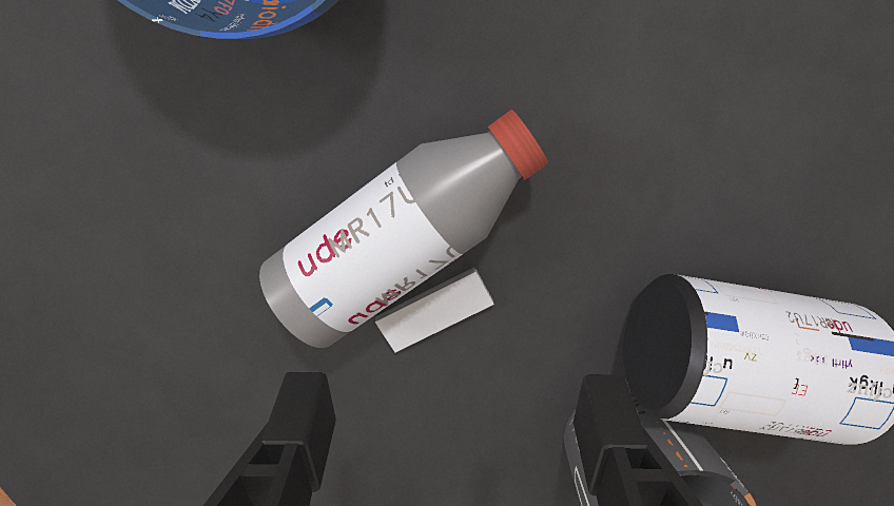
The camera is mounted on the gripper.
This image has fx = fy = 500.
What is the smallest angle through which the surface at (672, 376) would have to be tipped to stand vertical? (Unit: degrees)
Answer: about 0 deg
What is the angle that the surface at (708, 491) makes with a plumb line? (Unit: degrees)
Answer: about 3 deg
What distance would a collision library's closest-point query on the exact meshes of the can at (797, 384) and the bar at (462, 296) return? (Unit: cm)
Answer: about 8.0 cm
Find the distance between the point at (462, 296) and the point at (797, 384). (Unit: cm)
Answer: about 16.3 cm
